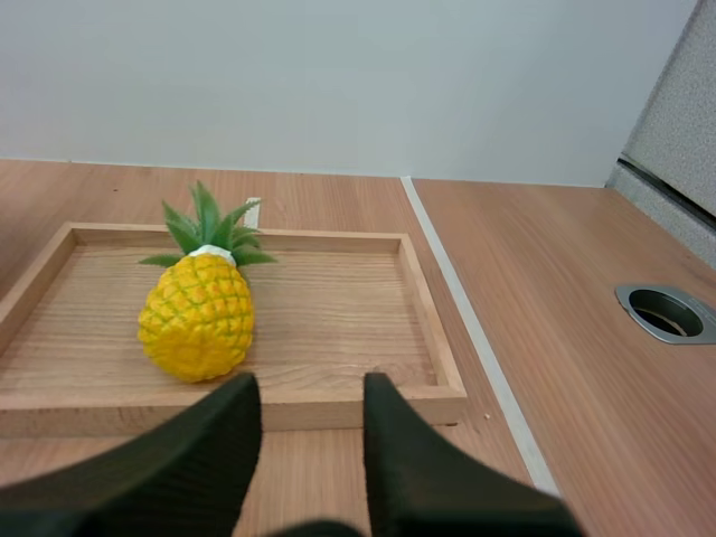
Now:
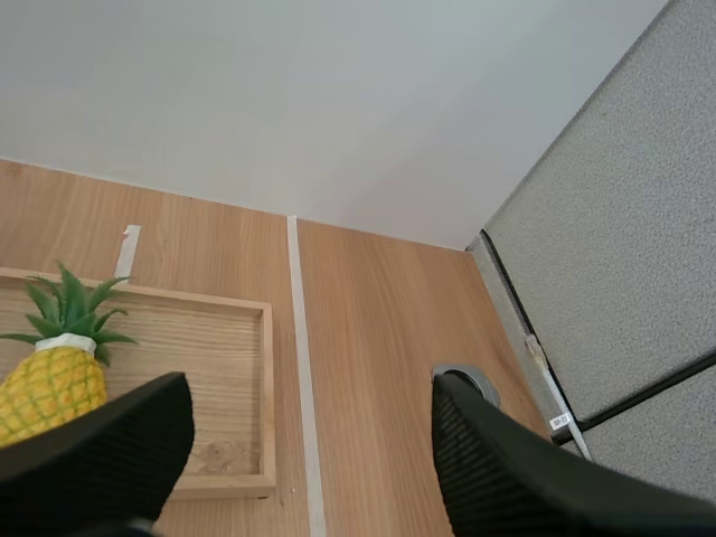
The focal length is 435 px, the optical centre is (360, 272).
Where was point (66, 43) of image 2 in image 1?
[178, 25]
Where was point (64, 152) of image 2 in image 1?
[184, 146]
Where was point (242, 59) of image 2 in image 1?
out of view
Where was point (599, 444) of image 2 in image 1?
out of view
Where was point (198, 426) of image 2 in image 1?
[356, 351]
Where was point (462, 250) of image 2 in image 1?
[601, 186]
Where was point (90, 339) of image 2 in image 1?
[229, 252]
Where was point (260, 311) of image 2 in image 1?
[397, 242]
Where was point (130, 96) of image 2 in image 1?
[236, 69]
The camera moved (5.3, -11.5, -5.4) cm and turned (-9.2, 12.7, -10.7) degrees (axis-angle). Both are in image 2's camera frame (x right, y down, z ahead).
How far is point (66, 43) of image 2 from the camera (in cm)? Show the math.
Match in image 1: (178, 25)
Lens distortion: small
With the camera's turn undone = (178, 25) rotated by (9.2, -12.7, 10.7) degrees = (90, -169)
Shift in y = -169 - 43 = -212 px
Pixels from centre = -169 - 272 = -441 px
Depth = (focal length * move down - pixels from centre * move ahead) / shift = (435 * (-11.5) - (-441) * (-5.4)) / (-212) = (-5002.5 - 2381.4) / (-212) = -7383.9 / (-212) = 34.8 cm
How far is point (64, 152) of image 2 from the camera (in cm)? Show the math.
Match in image 1: (184, 146)
Lens distortion: small
With the camera's turn undone = (184, 146) rotated by (9.2, -12.7, 10.7) degrees = (81, -4)
Shift in y = -4 - 152 = -156 px
Pixels from centre = -4 - 272 = -276 px
Depth = (focal length * move down - pixels from centre * move ahead) / shift = (435 * (-11.5) - (-276) * (-5.4)) / (-156) = (-5002.5 - 1490.4) / (-156) = -6492.9 / (-156) = 41.6 cm
